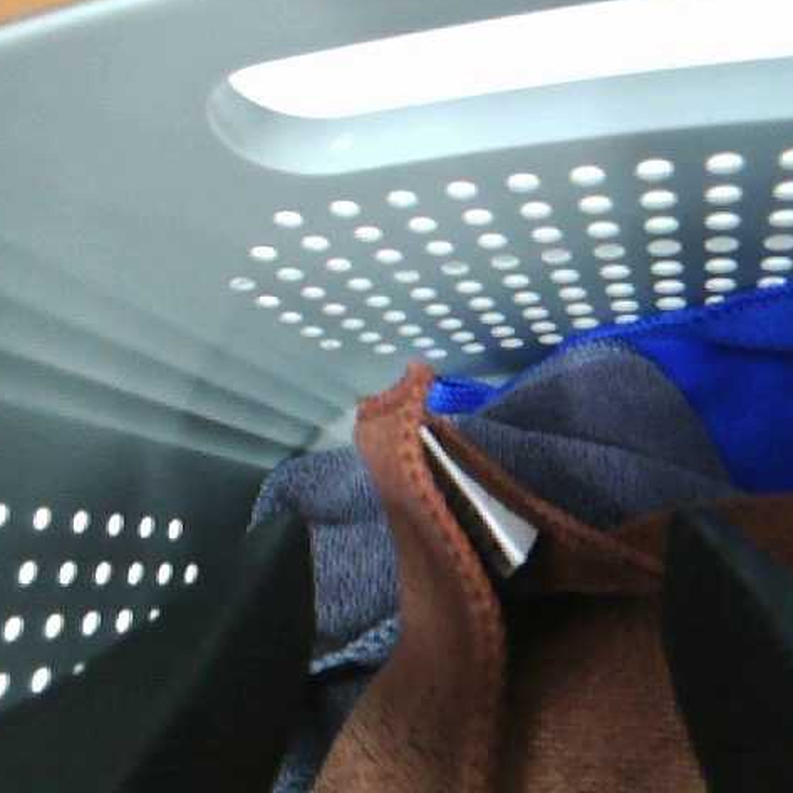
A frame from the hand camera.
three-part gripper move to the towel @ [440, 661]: Left 0.007 metres / down 0.020 metres / forward 0.004 metres.
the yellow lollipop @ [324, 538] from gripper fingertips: Not in view.
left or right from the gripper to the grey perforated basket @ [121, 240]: Left.
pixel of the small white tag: [485, 513]
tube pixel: Not in this picture.
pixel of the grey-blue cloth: [597, 431]
